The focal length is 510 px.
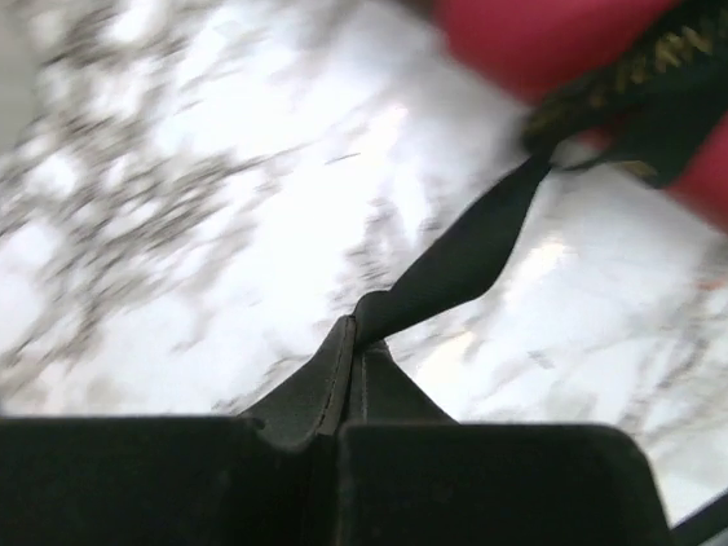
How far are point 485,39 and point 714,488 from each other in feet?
0.819

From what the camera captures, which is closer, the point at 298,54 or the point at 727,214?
the point at 727,214

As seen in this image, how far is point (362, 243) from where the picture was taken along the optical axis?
245 mm

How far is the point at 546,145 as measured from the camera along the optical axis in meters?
0.189

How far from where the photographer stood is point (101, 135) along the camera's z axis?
251 mm

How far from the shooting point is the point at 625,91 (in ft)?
0.475

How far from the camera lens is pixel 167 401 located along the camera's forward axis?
0.949 feet

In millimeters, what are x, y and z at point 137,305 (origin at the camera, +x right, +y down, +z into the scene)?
(-121, 18, 275)

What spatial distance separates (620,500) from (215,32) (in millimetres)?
247

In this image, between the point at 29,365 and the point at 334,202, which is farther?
the point at 29,365

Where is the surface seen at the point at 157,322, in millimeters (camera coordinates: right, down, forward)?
(-111, 27, 276)

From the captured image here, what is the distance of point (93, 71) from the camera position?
9.55 inches

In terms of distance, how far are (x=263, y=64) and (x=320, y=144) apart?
44 millimetres

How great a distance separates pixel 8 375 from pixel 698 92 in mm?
364

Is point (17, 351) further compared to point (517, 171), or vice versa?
point (17, 351)

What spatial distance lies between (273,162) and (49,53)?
12.0 centimetres

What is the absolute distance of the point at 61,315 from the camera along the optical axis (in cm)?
28.5

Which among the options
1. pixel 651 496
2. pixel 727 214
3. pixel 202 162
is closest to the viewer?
pixel 651 496

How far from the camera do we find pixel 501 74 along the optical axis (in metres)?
0.166

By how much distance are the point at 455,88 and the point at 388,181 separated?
0.050 metres

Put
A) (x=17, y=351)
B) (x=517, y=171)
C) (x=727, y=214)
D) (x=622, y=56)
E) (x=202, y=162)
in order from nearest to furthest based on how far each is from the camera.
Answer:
1. (x=622, y=56)
2. (x=727, y=214)
3. (x=517, y=171)
4. (x=202, y=162)
5. (x=17, y=351)

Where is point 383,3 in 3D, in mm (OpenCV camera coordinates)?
(8, -115, 213)

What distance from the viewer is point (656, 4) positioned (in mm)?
140
